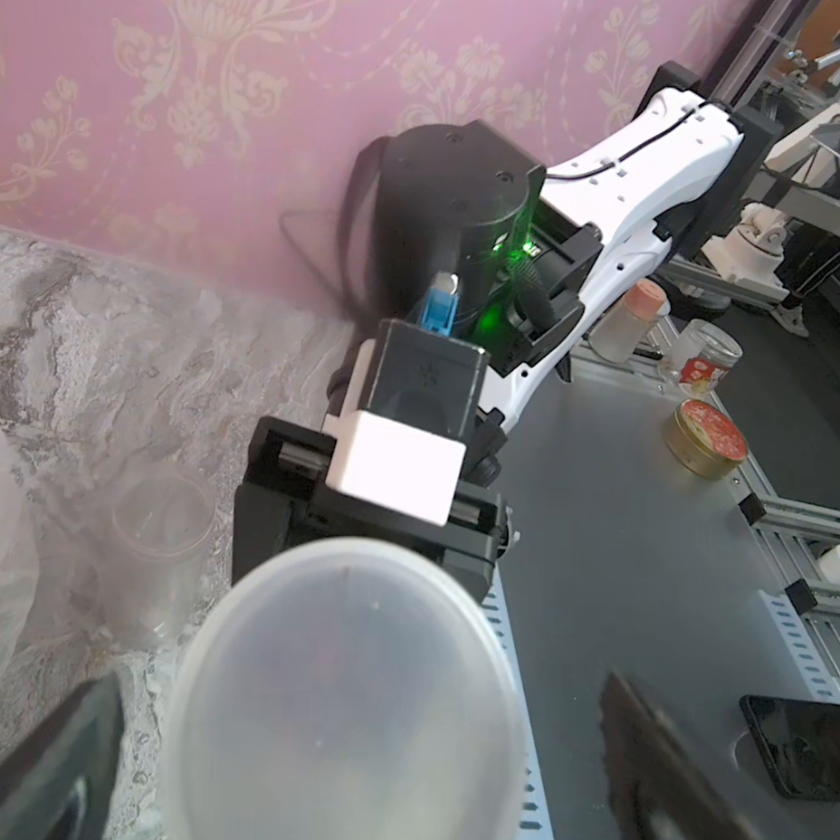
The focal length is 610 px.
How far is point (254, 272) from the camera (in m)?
0.802
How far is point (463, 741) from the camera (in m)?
0.098
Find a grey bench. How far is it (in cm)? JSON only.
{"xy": [630, 531], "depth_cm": 68.3}
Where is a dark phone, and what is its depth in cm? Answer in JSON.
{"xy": [827, 751], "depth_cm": 56.2}
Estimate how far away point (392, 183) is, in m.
0.231
